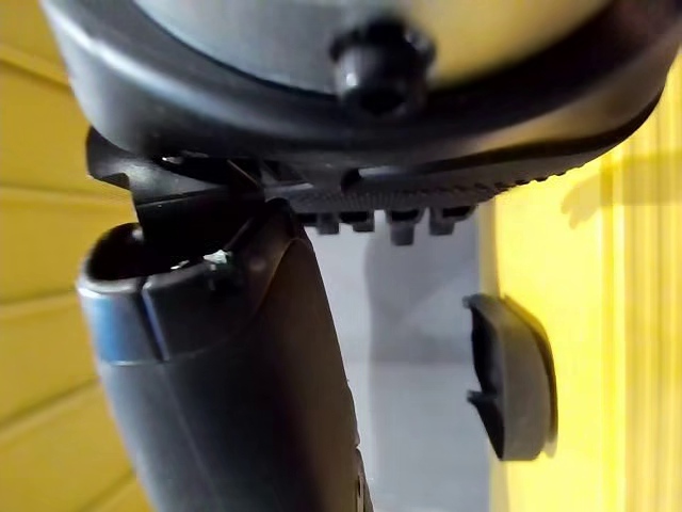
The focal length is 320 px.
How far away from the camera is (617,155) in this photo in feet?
0.51

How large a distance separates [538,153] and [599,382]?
17.9 centimetres

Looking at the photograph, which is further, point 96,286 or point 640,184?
point 640,184

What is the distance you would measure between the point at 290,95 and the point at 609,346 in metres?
0.20

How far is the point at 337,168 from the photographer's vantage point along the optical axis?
64mm

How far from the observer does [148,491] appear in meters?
0.06

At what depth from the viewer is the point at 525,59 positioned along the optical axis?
0.05 m

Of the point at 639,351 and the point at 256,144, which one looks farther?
the point at 639,351

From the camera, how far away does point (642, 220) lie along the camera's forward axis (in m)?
0.15

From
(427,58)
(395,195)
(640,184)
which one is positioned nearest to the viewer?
(427,58)

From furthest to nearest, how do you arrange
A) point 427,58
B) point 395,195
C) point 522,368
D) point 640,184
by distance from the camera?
1. point 522,368
2. point 640,184
3. point 395,195
4. point 427,58

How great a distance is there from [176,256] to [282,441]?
0.143ft

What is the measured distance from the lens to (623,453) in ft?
0.56

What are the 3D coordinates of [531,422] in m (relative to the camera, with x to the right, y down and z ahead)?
(0.140, 0.124, 0.245)

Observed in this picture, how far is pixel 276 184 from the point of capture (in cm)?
7.7

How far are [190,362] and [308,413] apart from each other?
28mm

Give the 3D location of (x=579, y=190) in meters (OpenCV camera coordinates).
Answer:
(0.138, -0.042, 0.192)

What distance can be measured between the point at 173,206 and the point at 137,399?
3.7 centimetres

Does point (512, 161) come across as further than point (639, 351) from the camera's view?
No

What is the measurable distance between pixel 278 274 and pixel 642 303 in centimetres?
18.4

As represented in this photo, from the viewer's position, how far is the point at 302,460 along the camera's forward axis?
6.6 cm

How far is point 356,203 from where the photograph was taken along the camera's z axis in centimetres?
9.0

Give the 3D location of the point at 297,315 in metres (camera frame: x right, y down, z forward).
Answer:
(-0.011, 0.012, 0.069)
